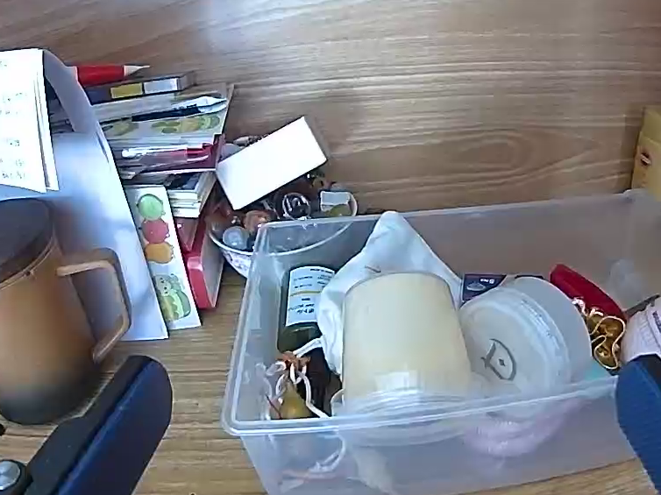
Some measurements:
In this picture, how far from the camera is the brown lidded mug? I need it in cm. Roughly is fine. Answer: ~23 centimetres.
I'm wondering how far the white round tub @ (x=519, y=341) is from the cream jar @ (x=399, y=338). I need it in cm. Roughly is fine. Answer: ~5 centimetres.
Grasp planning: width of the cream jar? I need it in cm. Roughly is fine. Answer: ~5 centimetres.
